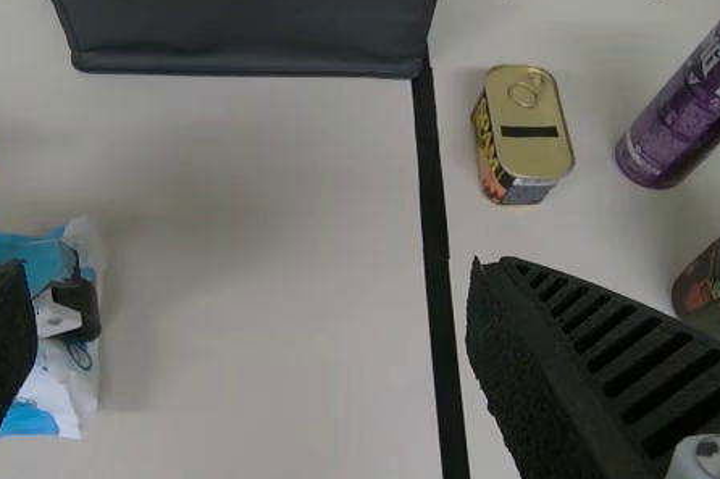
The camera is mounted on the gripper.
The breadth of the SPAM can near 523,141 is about 6.5 centimetres.
